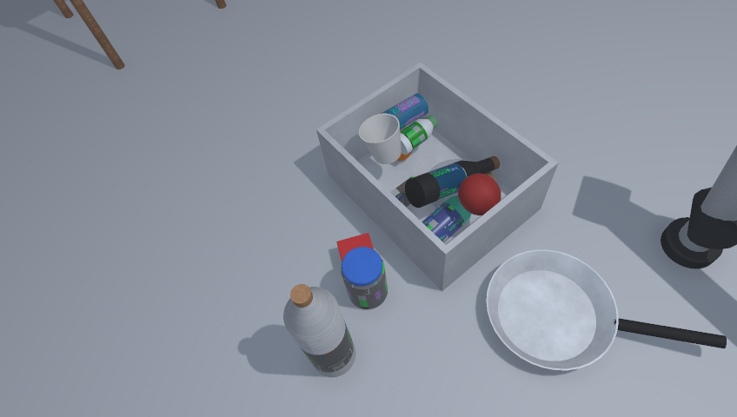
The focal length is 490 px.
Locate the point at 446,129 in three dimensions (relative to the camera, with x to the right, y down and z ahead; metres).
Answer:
(0.190, -0.193, 1.191)

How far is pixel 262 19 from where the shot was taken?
1548 millimetres

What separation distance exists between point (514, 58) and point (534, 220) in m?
0.522

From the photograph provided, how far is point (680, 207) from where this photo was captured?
1060mm

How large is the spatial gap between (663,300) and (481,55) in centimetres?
78.3

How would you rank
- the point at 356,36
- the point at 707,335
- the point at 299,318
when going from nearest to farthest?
the point at 299,318 → the point at 707,335 → the point at 356,36

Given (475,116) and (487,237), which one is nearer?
(487,237)

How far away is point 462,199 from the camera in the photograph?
94.3 cm

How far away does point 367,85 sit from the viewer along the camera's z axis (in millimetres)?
1347

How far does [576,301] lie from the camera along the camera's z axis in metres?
0.966

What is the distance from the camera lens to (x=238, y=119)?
4.340 ft

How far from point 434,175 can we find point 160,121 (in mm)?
827

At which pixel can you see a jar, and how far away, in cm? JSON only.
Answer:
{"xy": [364, 277], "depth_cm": 89.7}

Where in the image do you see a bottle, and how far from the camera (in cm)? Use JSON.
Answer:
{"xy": [445, 181], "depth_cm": 95.4}

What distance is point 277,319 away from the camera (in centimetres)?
100.7

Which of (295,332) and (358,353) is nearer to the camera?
(295,332)

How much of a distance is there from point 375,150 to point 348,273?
272 millimetres

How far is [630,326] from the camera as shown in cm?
88.7

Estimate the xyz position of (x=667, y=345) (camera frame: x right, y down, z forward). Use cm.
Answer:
(55.9, 25.6, 90.9)

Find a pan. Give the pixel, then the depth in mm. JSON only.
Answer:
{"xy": [564, 312], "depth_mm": 956}
